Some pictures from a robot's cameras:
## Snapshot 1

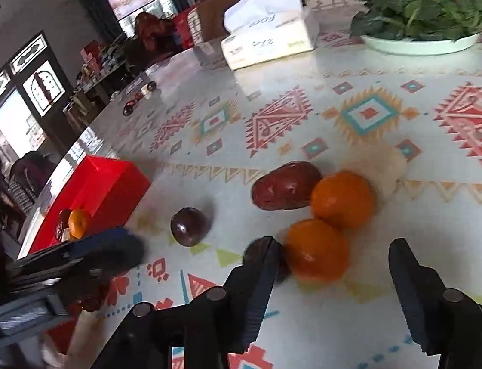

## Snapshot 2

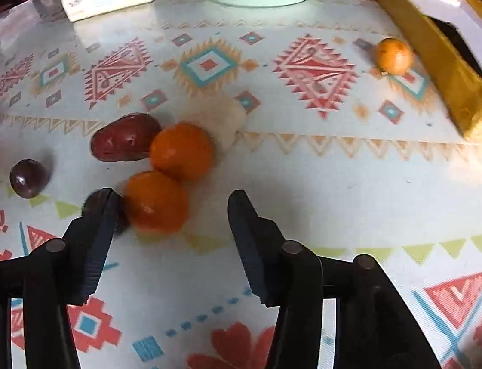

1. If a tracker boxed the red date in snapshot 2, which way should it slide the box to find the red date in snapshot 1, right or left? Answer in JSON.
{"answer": "right"}
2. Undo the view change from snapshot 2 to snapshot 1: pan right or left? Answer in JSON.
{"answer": "right"}
